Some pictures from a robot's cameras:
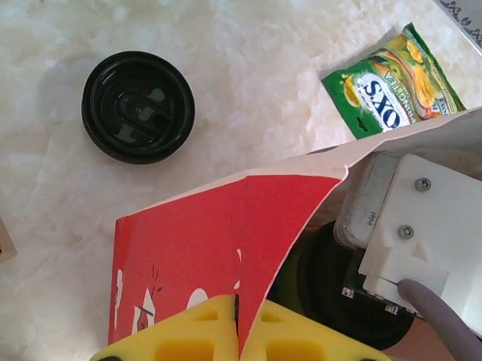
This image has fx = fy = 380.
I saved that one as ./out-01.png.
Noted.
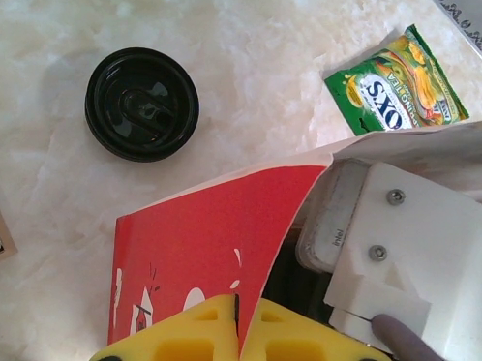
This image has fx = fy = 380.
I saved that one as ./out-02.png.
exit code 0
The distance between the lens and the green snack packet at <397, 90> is 0.424 meters.
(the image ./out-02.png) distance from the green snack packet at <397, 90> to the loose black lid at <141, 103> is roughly 0.281 meters
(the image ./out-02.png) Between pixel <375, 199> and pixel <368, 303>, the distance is 0.032 meters.
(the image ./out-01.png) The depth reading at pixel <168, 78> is 0.320 meters.
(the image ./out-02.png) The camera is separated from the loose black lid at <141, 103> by 0.317 meters.
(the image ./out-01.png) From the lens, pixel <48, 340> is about 0.284 meters away.
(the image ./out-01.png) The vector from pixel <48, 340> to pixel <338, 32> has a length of 0.430 meters.
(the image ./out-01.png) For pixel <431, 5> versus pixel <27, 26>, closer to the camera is pixel <27, 26>.
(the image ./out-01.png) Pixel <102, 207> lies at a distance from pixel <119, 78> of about 0.107 meters.
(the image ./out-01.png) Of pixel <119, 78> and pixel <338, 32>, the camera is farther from pixel <338, 32>.
